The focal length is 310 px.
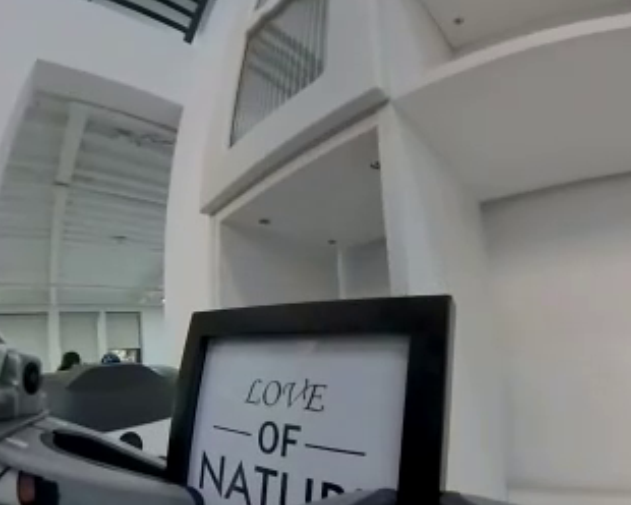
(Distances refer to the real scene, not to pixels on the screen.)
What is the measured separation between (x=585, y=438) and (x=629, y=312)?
0.178 meters

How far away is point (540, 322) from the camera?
322mm

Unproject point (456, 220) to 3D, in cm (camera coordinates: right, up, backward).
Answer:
(15.3, 4.2, -32.6)

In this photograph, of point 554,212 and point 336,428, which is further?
point 554,212

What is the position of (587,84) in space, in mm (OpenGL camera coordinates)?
(206, 163, -193)

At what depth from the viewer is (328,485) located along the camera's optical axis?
0.336ft

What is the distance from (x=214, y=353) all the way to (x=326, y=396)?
0.071 m

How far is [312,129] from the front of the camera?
0.313 meters

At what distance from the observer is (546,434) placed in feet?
0.886

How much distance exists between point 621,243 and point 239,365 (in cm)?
43.6

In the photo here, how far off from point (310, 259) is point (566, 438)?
48.4 centimetres

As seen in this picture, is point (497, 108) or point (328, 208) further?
point (328, 208)

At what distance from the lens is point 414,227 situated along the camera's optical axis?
23.9 cm

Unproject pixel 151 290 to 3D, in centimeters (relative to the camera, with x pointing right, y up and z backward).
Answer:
(-238.8, -43.2, -457.7)

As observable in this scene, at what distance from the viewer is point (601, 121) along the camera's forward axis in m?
0.223

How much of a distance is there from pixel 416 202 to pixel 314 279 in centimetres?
30.9

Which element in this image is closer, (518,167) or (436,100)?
(436,100)

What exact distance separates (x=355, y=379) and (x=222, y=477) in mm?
89

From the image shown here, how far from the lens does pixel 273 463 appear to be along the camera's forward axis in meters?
0.120

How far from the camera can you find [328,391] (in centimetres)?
12.0

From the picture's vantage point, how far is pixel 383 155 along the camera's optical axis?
0.831 ft
